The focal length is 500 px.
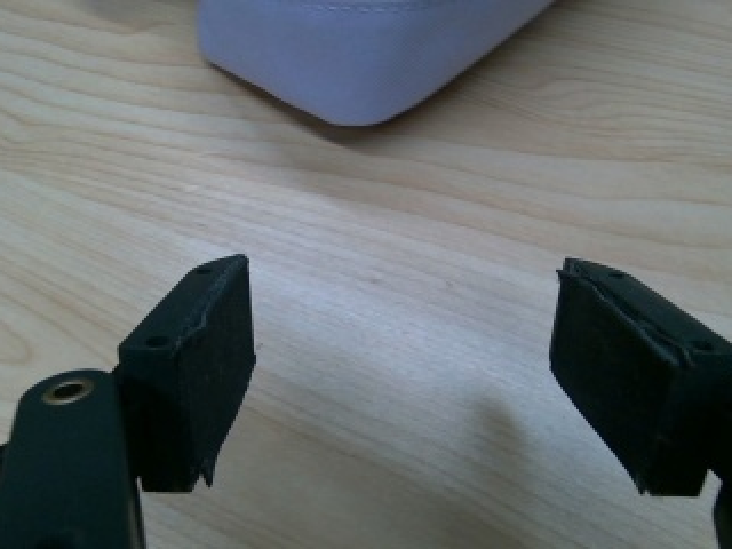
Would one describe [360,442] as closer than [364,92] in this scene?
Yes

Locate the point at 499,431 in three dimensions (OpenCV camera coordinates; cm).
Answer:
(3.1, 3.6, 11.6)

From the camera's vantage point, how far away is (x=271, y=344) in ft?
0.414

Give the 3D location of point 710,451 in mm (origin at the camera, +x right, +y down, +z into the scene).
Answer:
(48, 25, 69)

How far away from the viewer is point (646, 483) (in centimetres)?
7.1

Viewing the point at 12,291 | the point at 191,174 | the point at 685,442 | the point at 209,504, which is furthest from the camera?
the point at 191,174

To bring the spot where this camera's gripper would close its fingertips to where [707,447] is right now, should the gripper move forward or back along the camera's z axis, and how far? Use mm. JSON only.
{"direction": "back", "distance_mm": 43}

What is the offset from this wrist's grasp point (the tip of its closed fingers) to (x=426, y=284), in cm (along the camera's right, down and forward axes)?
(0.8, -0.4, 2.3)

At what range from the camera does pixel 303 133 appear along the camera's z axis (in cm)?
16.4

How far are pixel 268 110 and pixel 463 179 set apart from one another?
7.0cm

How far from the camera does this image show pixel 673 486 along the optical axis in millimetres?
71

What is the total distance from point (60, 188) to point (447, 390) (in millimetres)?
130

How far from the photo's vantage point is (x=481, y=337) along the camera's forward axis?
0.128m

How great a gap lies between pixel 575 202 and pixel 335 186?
7.3cm

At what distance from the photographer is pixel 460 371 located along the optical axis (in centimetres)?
12.3

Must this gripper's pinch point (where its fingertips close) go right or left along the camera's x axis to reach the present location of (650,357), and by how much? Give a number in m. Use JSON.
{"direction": "right", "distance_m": 0.032}

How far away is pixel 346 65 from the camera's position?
0.441ft

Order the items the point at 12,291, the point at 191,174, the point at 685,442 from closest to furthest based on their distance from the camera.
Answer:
1. the point at 685,442
2. the point at 12,291
3. the point at 191,174

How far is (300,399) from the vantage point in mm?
119

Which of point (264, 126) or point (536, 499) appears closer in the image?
point (536, 499)

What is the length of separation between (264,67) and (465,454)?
124 mm

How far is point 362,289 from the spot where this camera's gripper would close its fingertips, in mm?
24

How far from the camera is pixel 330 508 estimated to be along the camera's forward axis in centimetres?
10.7

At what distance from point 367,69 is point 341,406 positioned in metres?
0.088

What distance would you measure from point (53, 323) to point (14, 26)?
0.141 metres

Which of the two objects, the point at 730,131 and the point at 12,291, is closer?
the point at 12,291

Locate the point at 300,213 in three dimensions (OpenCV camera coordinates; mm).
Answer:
(-19, -18, 147)
